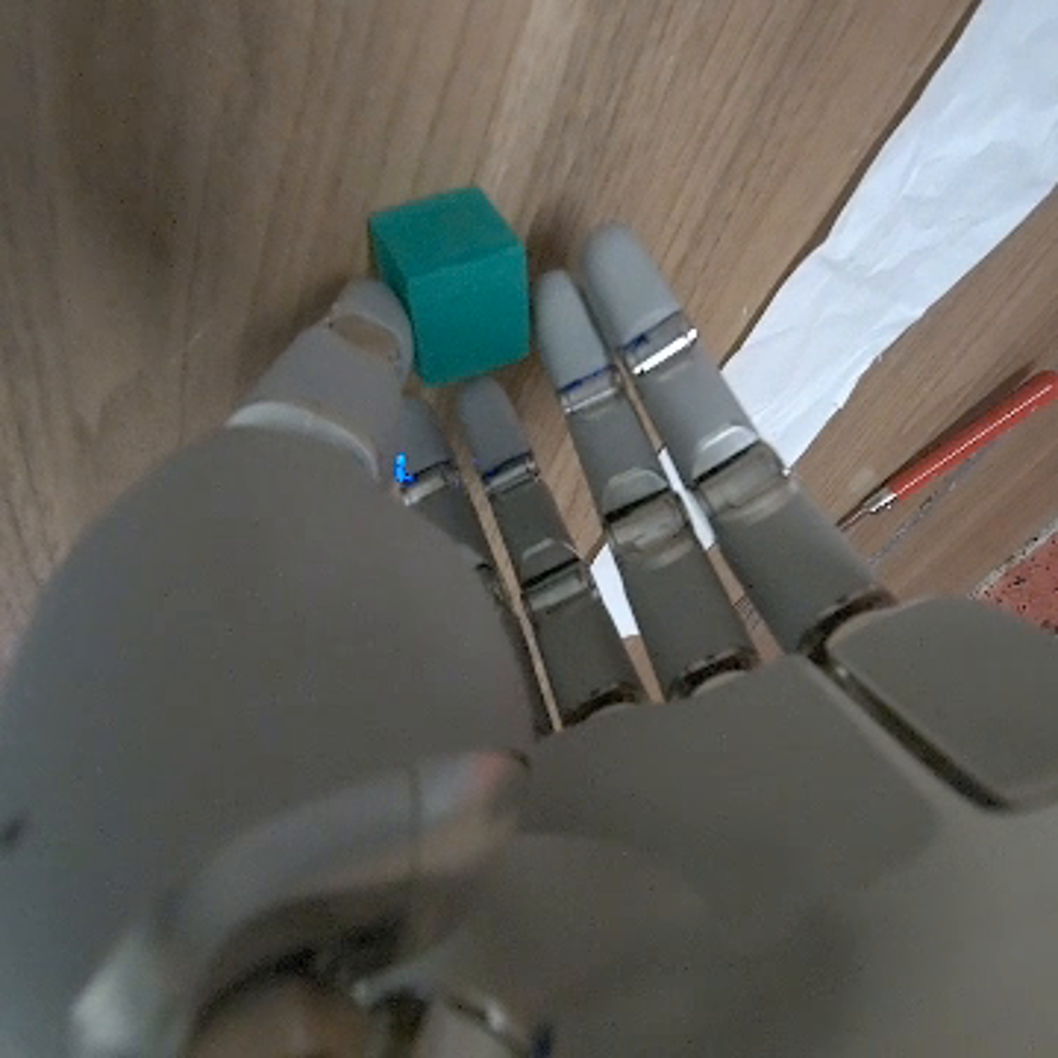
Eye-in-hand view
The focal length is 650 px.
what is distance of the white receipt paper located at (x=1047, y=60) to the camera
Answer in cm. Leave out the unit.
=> 18.6
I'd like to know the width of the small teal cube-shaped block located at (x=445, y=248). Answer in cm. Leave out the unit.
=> 2.4
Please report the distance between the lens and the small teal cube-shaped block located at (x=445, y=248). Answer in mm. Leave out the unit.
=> 124
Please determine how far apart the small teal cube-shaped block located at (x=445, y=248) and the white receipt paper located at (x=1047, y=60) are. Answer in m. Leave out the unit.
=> 0.190
